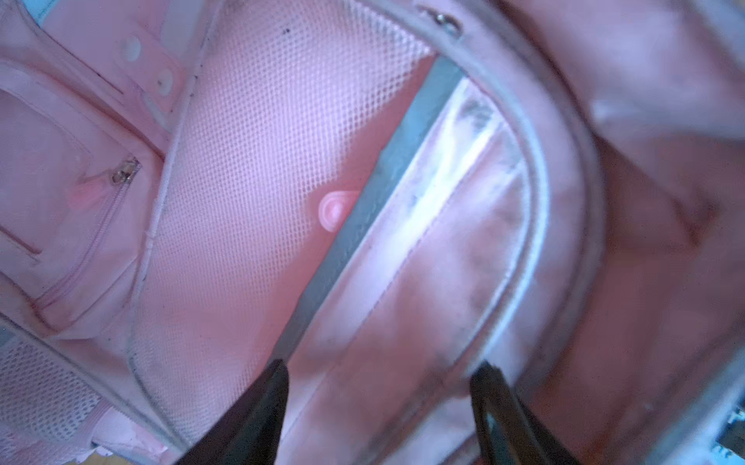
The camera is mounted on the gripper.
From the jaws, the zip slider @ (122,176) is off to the left as seen in the photo.
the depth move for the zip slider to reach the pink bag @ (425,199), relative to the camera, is closer
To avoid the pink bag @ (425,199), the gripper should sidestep left.
